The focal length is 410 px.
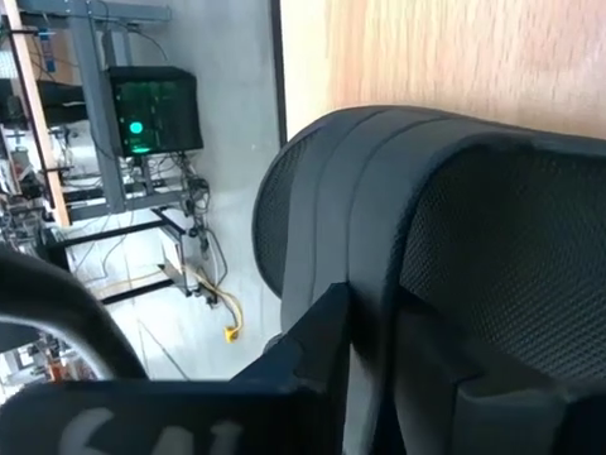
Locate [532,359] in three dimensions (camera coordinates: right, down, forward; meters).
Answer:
(0.063, 0.036, 0.106)

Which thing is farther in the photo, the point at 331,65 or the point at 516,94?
the point at 331,65

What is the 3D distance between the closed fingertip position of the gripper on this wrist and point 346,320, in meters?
0.028

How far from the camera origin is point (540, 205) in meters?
0.098

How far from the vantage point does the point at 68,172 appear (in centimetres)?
257.1

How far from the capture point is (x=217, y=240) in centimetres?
259.3

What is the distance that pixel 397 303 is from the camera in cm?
9.0

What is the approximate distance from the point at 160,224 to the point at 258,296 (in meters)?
1.030

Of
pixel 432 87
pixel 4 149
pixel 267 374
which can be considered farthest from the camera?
pixel 4 149

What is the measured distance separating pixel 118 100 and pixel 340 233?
2.498 meters

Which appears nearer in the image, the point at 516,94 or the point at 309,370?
the point at 309,370

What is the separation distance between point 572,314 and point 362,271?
55 mm

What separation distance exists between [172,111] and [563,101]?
251.0 centimetres

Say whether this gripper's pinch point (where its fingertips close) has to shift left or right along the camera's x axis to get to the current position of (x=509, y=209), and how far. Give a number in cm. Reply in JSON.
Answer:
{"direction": "right", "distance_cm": 3.7}

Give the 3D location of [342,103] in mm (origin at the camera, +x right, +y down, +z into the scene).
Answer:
(17, -51, 168)

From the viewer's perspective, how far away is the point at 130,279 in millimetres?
3104

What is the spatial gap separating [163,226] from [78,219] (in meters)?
0.552

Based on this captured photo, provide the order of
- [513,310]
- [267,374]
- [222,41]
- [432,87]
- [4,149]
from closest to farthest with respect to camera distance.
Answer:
[267,374] → [513,310] → [432,87] → [222,41] → [4,149]

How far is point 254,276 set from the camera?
2.301m

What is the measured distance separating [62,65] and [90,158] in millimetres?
533

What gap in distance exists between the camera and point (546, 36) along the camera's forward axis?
0.333 feet

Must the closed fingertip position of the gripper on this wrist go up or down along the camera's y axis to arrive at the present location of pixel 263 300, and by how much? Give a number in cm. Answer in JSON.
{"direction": "down", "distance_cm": 38.1}

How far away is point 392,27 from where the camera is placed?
139 millimetres

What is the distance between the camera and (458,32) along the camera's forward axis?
0.396 feet

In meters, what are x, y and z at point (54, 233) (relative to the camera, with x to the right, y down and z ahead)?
(-1.537, 0.036, 2.634)

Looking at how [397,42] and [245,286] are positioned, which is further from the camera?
[245,286]

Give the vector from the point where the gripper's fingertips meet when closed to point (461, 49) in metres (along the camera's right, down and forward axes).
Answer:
(0.031, -0.074, 0.013)
